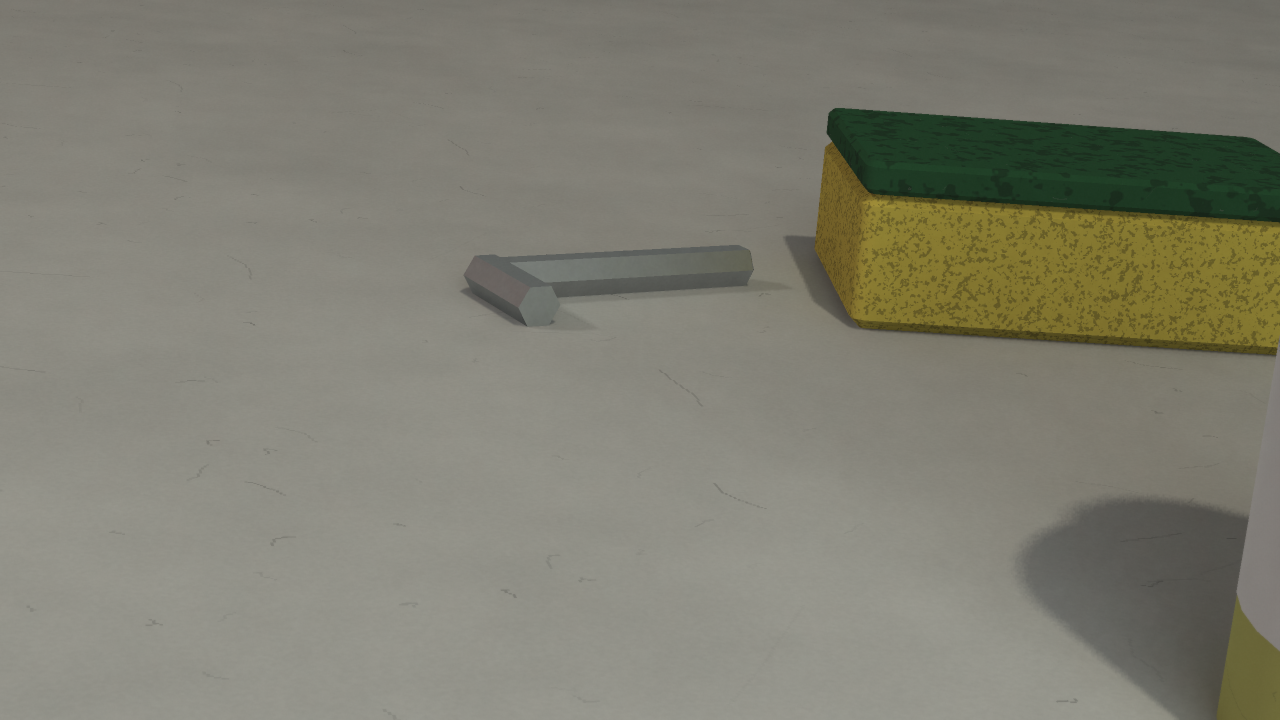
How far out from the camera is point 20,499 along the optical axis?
0.900ft

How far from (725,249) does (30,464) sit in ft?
0.527

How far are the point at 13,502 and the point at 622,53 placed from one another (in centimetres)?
44.8

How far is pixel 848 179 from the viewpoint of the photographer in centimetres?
40.1

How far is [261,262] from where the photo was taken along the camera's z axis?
1.313 feet

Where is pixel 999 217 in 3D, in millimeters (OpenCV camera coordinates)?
(64, -25, 382)

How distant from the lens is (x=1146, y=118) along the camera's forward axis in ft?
2.144

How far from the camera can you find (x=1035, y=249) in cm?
38.4

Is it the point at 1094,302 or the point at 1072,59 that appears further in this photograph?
the point at 1072,59

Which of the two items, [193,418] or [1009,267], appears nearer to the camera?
[193,418]

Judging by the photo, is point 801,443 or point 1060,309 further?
point 1060,309

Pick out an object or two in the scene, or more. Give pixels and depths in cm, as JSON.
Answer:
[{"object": "sponge", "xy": [1052, 231], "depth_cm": 38.3}]

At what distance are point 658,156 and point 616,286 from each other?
14.0 centimetres

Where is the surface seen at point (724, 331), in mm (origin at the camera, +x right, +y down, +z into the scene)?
(15, -5, 379)

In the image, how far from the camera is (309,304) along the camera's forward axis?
14.75 inches

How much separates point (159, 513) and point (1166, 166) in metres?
0.209

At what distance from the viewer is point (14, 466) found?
0.937 feet

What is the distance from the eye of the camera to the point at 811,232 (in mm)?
462
